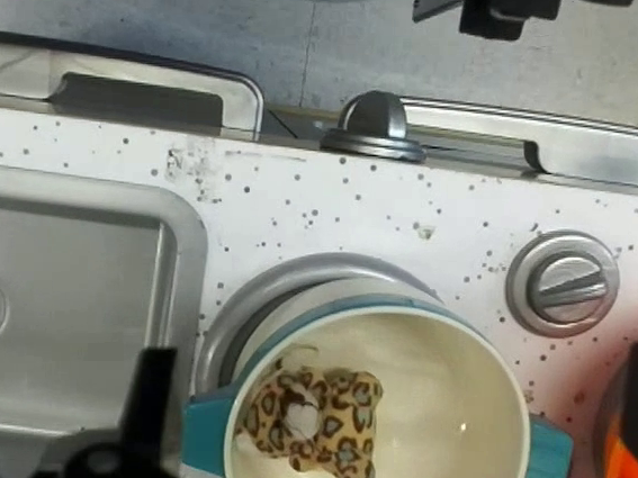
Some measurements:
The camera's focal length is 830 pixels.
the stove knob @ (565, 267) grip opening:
5 cm
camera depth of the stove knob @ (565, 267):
40 cm
